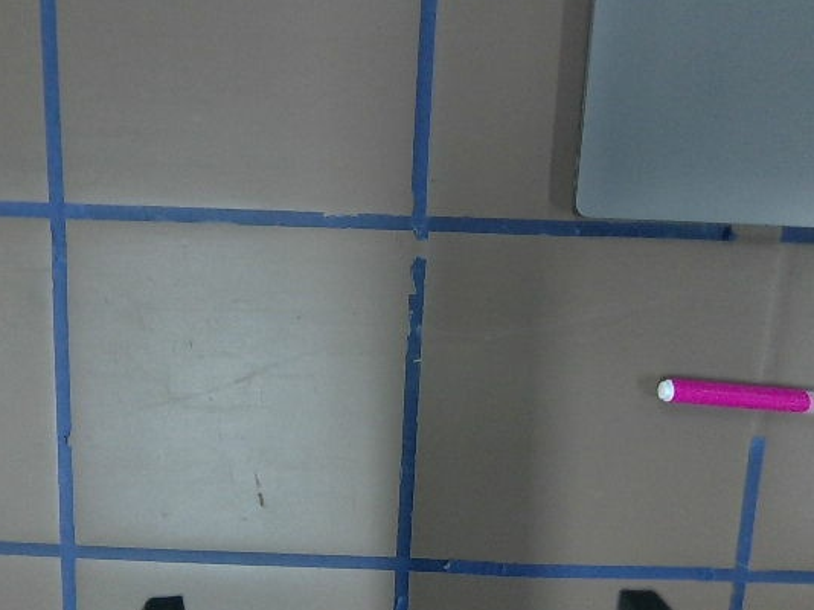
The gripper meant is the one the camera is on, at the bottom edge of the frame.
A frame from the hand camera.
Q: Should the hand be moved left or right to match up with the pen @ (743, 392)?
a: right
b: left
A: a: right
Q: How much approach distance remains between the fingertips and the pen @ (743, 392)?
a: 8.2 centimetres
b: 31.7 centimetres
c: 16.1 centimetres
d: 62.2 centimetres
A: b: 31.7 centimetres
